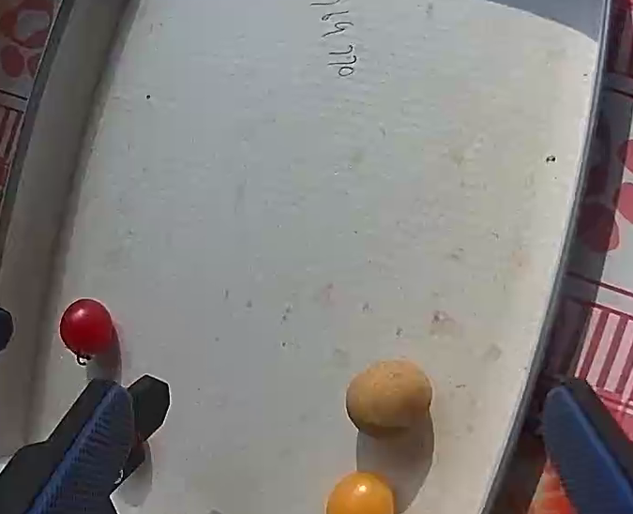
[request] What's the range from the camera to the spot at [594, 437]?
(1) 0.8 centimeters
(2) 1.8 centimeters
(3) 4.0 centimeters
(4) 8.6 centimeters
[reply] (4) 8.6 centimeters
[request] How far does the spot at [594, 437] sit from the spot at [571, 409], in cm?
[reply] 1.0 centimeters
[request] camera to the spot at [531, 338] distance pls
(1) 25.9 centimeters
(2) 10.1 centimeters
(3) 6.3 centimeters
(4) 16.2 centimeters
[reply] (4) 16.2 centimeters
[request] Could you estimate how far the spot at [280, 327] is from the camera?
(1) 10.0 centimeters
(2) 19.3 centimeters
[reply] (2) 19.3 centimeters
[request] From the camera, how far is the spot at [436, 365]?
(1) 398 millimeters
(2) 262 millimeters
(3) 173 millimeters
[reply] (3) 173 millimeters
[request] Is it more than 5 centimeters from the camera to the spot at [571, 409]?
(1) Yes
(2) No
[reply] (1) Yes
